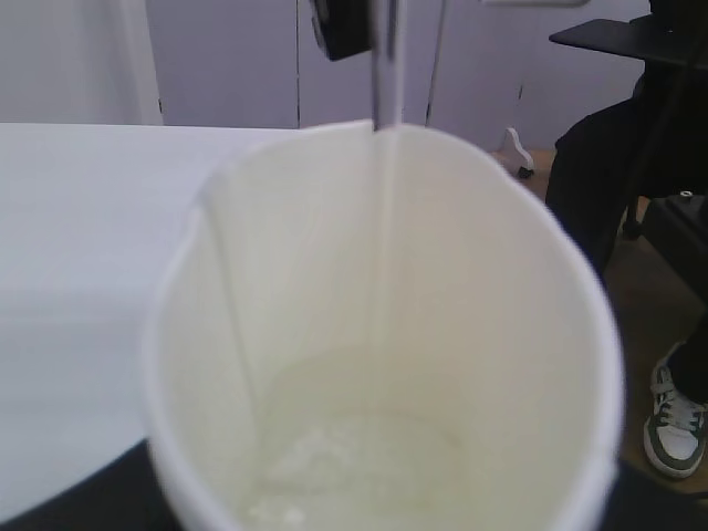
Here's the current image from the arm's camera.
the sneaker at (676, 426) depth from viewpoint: 3.3 feet.
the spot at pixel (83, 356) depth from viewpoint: 0.8 feet.
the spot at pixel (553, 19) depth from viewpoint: 5.5 feet.
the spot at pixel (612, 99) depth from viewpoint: 6.3 feet.
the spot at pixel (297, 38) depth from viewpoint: 4.7 feet.
